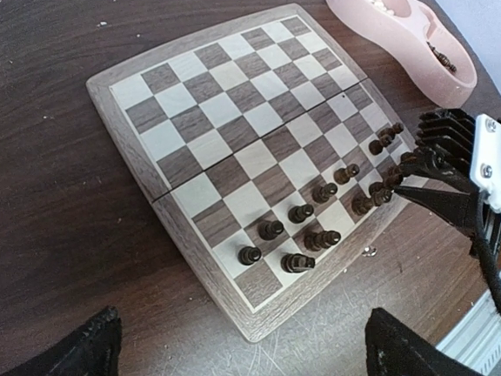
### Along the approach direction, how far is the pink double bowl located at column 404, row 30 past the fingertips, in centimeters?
35 cm.

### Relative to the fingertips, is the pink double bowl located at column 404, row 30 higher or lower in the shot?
Higher.

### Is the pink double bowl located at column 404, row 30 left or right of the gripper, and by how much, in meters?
0.24 m to the right.

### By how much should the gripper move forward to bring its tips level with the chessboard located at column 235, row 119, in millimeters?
203 mm.

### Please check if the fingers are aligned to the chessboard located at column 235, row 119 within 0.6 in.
No.

